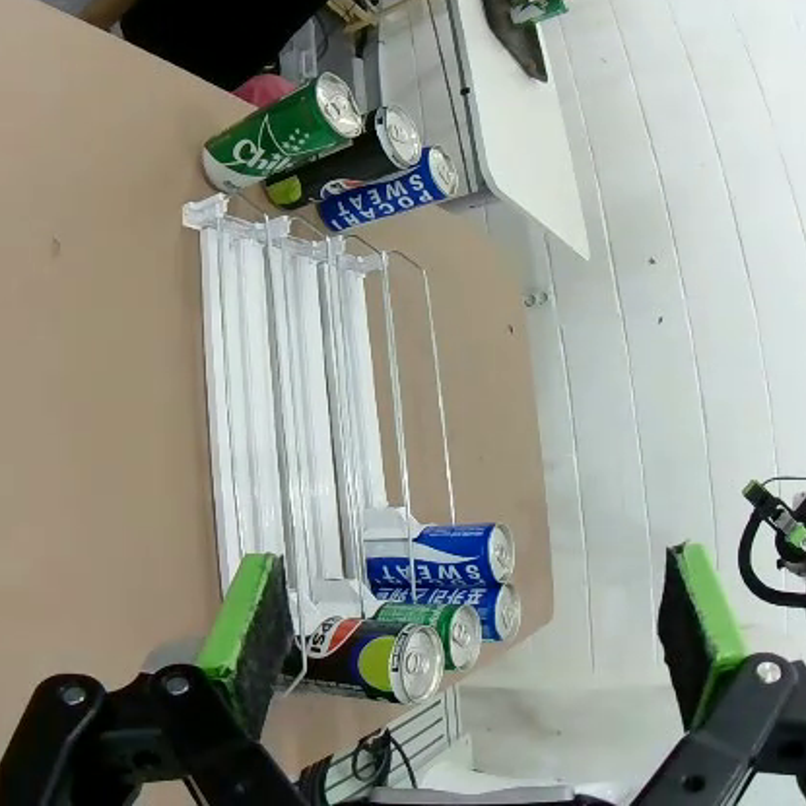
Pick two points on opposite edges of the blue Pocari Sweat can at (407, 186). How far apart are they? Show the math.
True size ≈ 13.5 cm
Endpoints: (329, 226), (453, 164)
Apparent size = √((453 − 329)² + (226 − 164)²) = 139 px
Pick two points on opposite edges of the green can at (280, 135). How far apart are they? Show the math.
True size ≈ 5.1 cm
Endpoints: (264, 107), (297, 164)
Apparent size = √((297 − 264)² + (164 − 107)²) = 66 px
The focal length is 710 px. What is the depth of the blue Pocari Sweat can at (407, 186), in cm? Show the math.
Depth = focal length × true size ÷ apparent size = 710 × 13.5 ÷ 139 = 69.0 cm
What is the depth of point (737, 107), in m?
1.821
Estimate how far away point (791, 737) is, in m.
0.081
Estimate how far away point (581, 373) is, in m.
2.003
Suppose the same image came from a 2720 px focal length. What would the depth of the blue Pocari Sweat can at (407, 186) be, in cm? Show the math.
Depth = focal length × true size ÷ apparent size = 2720 × 13.5 ÷ 139 = 264.2 cm
